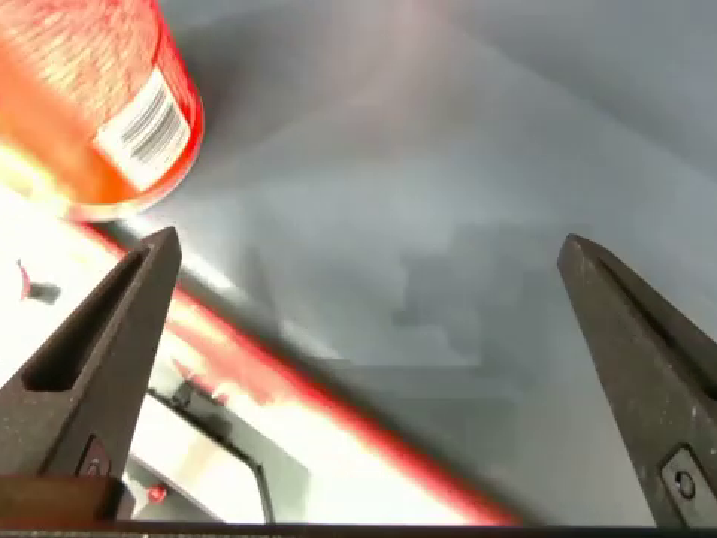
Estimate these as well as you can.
From the lens, the spot at (274, 387) is about 0.15 m away.
The 3D distance between the spot at (542, 111) and the spot at (286, 387) comes to 0.14 m.
The estimated distance from the spot at (274, 387) to the spot at (580, 369) is 0.10 m.
